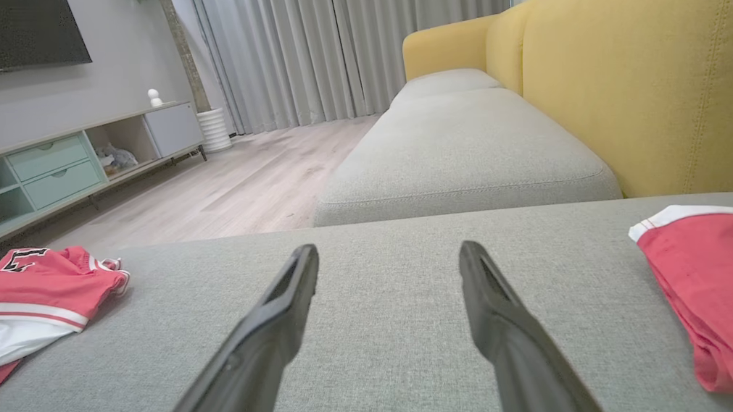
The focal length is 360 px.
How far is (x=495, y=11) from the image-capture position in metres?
3.242

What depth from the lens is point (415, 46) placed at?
285.4 centimetres

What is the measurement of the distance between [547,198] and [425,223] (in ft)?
0.951

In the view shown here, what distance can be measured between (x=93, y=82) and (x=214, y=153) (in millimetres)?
1032

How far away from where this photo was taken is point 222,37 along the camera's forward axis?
3767mm

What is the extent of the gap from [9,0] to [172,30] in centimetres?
125.3

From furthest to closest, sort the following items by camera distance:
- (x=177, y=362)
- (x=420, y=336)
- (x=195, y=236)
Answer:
(x=195, y=236) > (x=177, y=362) > (x=420, y=336)

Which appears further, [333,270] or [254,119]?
[254,119]

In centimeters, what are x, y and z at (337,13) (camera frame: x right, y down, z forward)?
(-26.9, -182.2, 349.2)

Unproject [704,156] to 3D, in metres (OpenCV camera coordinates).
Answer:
(0.473, -0.071, 0.470)

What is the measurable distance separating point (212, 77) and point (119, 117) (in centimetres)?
161.2

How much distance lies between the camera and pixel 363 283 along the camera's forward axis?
1.042 feet

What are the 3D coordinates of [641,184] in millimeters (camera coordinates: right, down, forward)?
(463, -37, 576)

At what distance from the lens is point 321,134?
323.7 centimetres

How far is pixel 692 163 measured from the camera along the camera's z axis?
484mm

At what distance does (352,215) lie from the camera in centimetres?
68.3

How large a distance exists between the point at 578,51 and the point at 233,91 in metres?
3.767

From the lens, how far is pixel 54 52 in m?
2.268

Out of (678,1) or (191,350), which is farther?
(678,1)

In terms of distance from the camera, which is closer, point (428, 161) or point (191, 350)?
point (191, 350)

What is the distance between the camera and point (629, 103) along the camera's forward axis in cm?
59.7

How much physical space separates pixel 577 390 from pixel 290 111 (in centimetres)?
411.7

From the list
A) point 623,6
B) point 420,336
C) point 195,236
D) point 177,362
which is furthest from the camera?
point 195,236
